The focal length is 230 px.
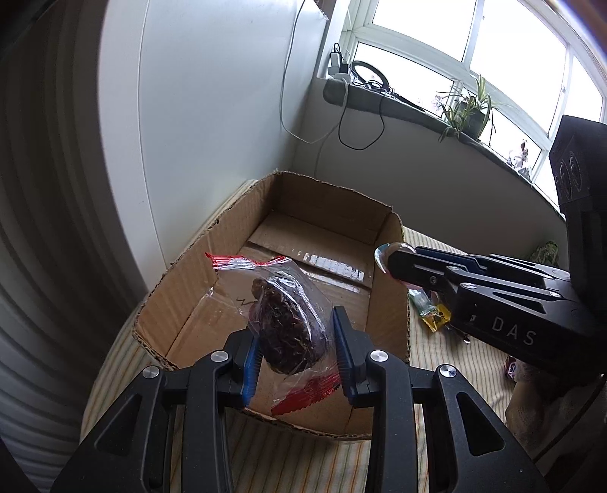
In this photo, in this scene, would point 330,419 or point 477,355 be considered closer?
point 330,419

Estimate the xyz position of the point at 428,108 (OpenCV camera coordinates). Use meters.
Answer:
(0.767, -0.856, 1.040)

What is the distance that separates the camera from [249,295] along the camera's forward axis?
10.5 centimetres

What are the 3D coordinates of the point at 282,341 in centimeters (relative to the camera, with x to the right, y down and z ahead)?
(-0.7, 3.9, 9.6)

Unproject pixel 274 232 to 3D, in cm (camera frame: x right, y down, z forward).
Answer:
(-3.0, -2.4, 28.3)

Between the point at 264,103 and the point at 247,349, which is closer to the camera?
the point at 247,349

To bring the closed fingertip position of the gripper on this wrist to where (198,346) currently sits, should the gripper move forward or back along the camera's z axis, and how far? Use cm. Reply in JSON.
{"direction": "forward", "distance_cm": 3.5}

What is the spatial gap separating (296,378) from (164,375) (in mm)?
55

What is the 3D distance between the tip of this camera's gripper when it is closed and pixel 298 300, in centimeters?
2.8

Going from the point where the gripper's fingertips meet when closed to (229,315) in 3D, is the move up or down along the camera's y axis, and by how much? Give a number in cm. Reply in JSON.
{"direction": "down", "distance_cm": 2.1}

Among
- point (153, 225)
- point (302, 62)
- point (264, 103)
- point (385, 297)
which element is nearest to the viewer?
point (153, 225)

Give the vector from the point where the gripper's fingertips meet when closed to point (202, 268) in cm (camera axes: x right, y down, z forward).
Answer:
(-8.2, -2.1, 5.6)

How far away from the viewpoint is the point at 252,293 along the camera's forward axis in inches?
4.15

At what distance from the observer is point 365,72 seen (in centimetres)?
94.9

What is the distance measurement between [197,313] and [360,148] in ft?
2.157

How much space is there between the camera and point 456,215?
2.245ft

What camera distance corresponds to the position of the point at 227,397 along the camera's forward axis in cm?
6.4

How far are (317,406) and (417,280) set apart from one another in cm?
11.9

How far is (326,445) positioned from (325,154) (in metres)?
0.722

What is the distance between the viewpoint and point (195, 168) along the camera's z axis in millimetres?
228

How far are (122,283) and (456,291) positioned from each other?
0.280 metres

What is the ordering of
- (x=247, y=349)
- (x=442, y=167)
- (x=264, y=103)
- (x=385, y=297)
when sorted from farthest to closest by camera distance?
(x=442, y=167), (x=264, y=103), (x=385, y=297), (x=247, y=349)

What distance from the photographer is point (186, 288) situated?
0.550 ft

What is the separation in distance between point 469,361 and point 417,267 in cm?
20.1

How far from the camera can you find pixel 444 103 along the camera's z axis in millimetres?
491

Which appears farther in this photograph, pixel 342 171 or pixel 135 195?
pixel 342 171

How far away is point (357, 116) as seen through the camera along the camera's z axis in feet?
1.948
